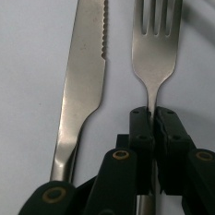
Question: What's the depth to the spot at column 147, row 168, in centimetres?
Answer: Its depth is about 7.3cm.

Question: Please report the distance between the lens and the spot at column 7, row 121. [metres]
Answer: 0.120m from the camera.

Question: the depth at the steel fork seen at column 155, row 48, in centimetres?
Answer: Approximately 8.7cm.

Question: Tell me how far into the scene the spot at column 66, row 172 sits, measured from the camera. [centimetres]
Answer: That's 11.4cm.

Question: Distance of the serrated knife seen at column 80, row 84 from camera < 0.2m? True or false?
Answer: true

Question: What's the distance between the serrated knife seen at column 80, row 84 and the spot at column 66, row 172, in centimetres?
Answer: approx 5.0cm

